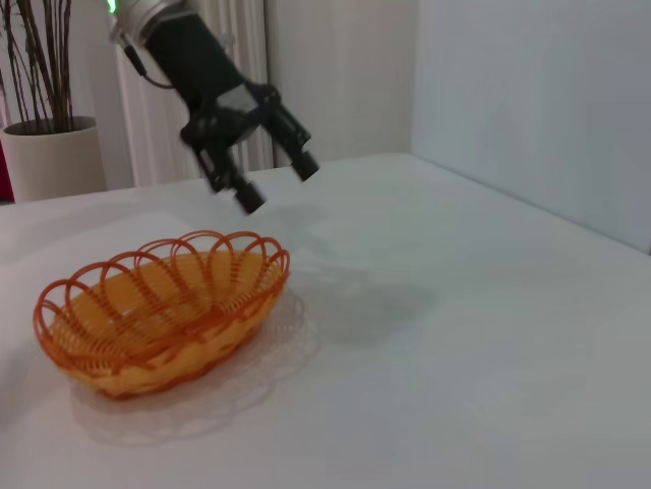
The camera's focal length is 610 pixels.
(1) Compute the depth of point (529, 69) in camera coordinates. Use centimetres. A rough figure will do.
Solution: 63
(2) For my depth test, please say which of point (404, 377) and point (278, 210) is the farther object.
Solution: point (278, 210)
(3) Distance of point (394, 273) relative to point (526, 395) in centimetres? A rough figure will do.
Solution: 17
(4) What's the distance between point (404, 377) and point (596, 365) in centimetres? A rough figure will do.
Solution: 12
